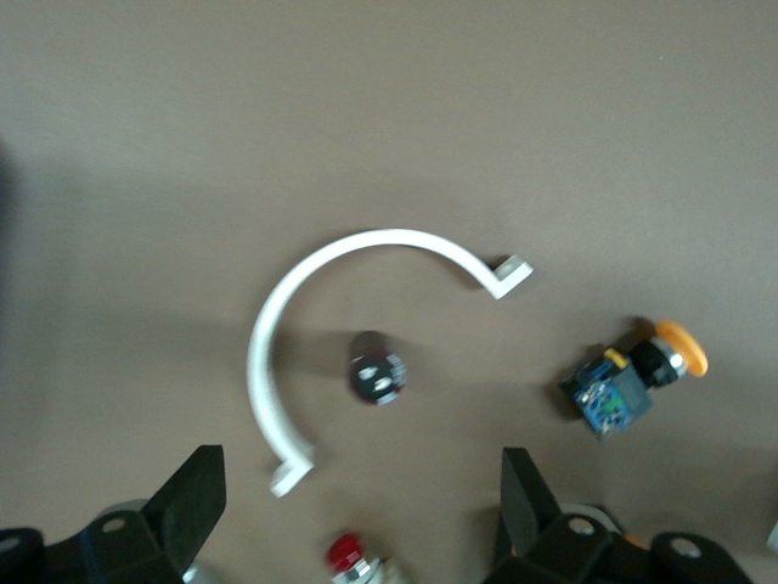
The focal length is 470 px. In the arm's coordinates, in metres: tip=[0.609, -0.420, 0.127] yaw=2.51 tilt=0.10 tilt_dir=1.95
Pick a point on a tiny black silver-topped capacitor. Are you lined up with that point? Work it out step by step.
Tiny black silver-topped capacitor: pixel (376, 366)
Spot straight below the gripper: (359, 394)
Gap right in the picture ≈ 0.010 m
Gap up in the picture ≈ 0.013 m
Picture right, in the arm's axes = (cos(yaw), sin(yaw)) = (cos(2.51), sin(2.51)) = (-0.807, 0.590)
Picture up, in the arm's axes = (-sin(yaw), cos(yaw)) = (-0.590, -0.807)
Move = gap right × picture right + gap up × picture up = 0.010 × (-0.807, 0.590) + 0.013 × (-0.590, -0.807) = (-0.016, -0.005) m
Target = tip + move = (0.609, -0.420) + (-0.016, -0.005) = (0.593, -0.425) m
Distance to move = √((-0.016)² + (-0.005)²) = 0.017 m
Lined up (within 0.02 m)? 0.017 < 0.02, so yes
